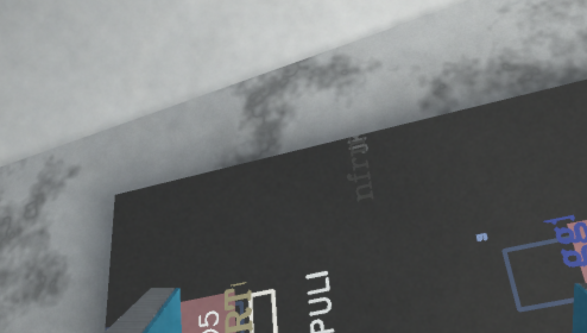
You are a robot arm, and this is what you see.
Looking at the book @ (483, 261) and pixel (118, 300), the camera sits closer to the book @ (483, 261).
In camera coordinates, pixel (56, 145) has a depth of 0.311 m.
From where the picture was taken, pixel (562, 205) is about 0.200 m away.
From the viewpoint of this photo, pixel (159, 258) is 0.242 m away.
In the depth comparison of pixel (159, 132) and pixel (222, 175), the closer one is pixel (222, 175).
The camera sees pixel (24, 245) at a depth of 0.286 m.
